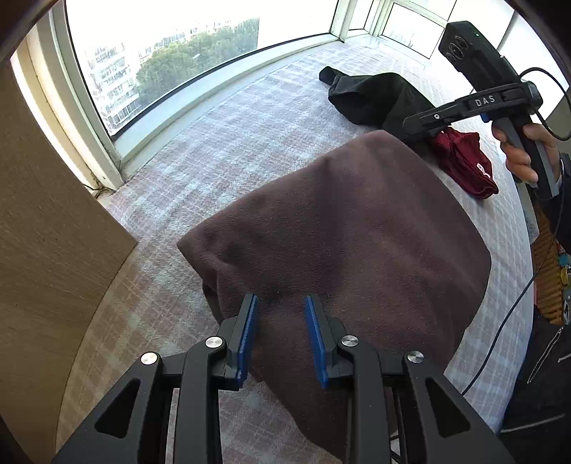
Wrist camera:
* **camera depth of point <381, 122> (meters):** 0.253
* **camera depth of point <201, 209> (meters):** 0.182
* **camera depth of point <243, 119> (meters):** 0.236
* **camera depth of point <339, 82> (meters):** 0.241
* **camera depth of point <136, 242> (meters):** 0.161
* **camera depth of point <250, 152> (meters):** 0.214
